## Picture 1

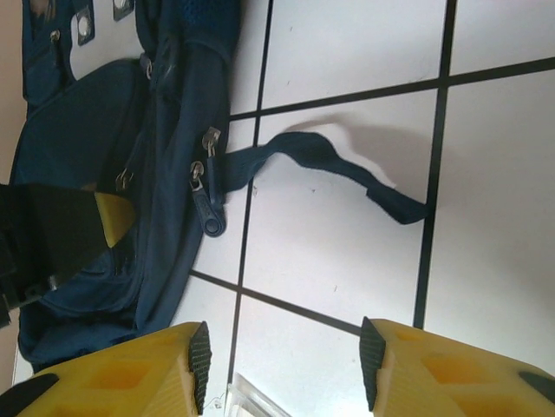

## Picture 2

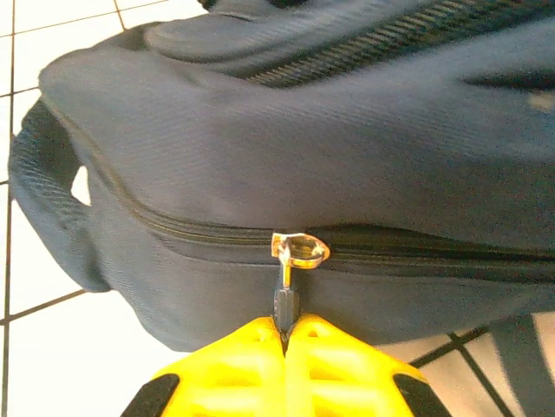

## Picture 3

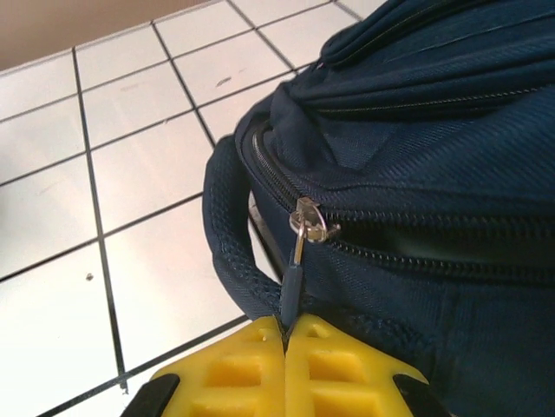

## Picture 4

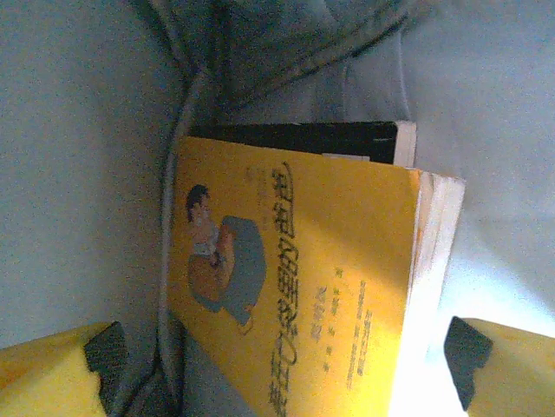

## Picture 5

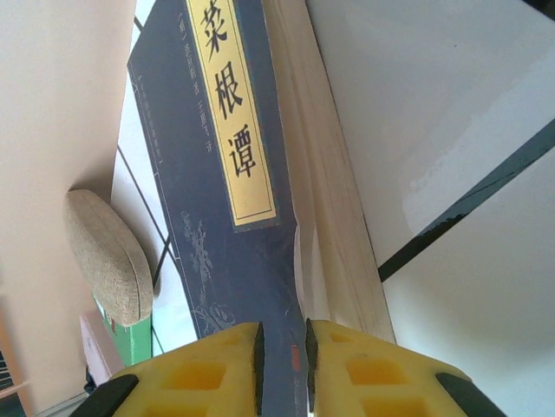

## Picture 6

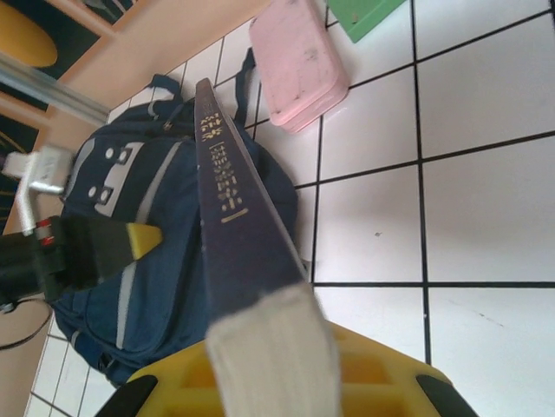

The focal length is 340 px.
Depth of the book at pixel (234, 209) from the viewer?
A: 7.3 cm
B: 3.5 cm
A
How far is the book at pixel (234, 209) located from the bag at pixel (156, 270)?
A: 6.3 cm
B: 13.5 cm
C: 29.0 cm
C
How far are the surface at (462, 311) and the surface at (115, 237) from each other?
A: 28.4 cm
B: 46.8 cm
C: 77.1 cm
A
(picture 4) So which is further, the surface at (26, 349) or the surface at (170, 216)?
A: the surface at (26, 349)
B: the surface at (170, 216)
B
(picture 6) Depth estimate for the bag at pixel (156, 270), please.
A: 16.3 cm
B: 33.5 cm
B
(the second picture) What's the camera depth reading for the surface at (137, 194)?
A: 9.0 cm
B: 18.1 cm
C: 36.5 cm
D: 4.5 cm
A
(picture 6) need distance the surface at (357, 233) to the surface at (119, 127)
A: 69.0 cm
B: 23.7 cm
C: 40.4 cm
C
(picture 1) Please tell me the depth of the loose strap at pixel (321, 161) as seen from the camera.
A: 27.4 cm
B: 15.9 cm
B
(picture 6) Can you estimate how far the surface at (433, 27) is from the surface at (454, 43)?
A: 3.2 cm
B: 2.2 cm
A
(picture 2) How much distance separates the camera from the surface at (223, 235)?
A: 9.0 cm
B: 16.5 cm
A
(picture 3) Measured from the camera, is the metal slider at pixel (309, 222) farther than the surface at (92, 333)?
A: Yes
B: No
B
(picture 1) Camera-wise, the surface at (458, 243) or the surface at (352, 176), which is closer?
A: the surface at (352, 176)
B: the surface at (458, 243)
B
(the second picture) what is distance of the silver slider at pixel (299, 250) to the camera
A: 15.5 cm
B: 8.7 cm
B
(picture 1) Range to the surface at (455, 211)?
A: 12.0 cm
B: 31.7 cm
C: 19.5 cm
A
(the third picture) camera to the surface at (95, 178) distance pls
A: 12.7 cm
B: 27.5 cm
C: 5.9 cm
B
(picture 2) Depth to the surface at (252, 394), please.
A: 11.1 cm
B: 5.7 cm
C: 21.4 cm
B
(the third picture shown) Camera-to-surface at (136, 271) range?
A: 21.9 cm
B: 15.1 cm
A
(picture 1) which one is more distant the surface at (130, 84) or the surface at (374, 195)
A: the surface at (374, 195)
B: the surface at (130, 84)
B
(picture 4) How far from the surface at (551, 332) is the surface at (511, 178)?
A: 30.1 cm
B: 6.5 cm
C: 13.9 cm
B
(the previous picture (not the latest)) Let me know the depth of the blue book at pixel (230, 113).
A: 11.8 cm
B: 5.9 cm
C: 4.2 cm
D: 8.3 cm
A
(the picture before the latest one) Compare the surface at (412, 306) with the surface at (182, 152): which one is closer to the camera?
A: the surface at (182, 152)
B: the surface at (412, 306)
B
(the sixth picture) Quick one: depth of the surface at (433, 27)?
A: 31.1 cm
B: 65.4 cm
A
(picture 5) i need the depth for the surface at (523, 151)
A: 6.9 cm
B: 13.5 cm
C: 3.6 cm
A
